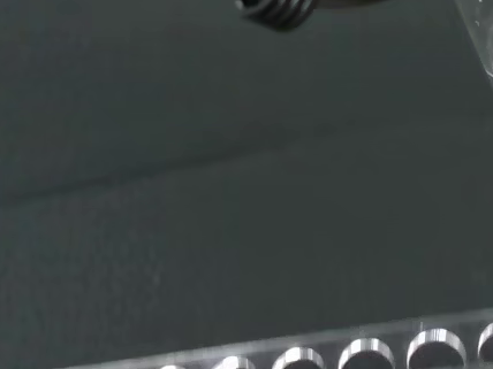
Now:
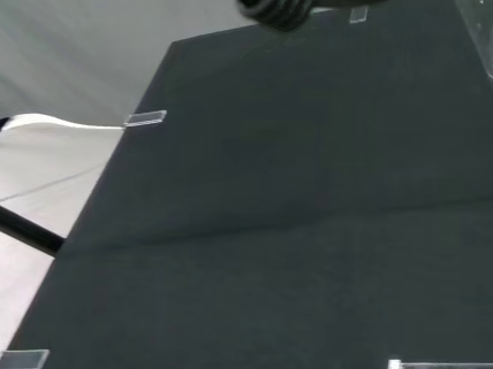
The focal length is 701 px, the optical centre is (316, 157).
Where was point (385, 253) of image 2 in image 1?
[7, 246]
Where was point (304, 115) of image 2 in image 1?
out of view
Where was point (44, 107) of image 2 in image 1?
out of view
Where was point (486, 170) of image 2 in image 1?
[142, 140]
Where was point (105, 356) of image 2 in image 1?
out of view
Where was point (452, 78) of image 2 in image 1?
[131, 41]
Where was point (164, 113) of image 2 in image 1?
out of view
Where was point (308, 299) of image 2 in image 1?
out of view
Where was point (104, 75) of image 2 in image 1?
out of view
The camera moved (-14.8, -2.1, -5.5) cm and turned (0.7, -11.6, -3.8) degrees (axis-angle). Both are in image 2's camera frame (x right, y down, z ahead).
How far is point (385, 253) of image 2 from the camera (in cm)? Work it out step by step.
Match in image 1: (7, 246)
Lens distortion: small
Without the rotation = (7, 246) rotated by (-0.7, 11.6, 3.8) degrees = (159, 234)
Disparity in x = 159 - 385 = -226 px
Pixels from centre = 159 - 316 = -157 px
Depth = (focal length * move right - pixels from centre * move ahead) / disparity = (701 * (-14.8) - (-157) * (-5.5)) / (-226) = (-10374.8 - 863.5) / (-226) = -11238.3 / (-226) = 49.7 cm
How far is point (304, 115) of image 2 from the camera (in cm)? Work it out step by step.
Match in image 1: out of view, so can't triangulate
Depth by eye: about 66.5 cm
